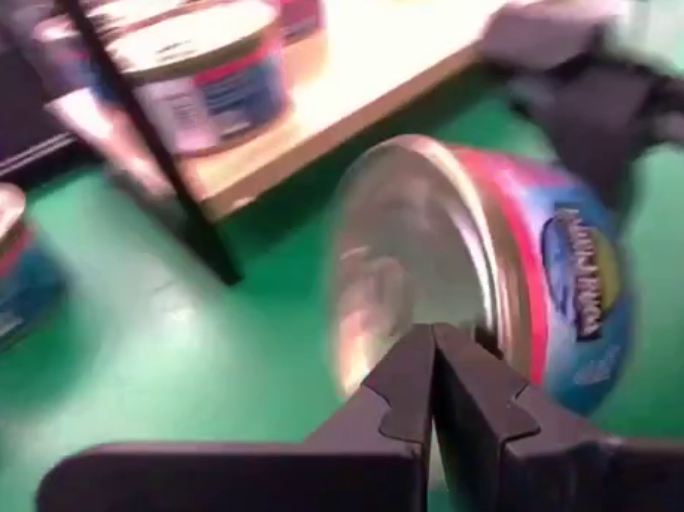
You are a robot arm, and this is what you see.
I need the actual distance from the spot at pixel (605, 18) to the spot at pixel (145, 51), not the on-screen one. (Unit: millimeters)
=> Roughly 188 millimeters
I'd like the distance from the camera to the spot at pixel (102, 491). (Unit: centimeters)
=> Roughly 3.6 centimeters
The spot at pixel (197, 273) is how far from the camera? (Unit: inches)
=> Roughly 9.5 inches
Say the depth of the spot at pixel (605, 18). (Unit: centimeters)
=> Roughly 12.0 centimeters
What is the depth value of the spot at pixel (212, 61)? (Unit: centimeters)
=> Roughly 20.7 centimeters
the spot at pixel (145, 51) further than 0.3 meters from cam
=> No
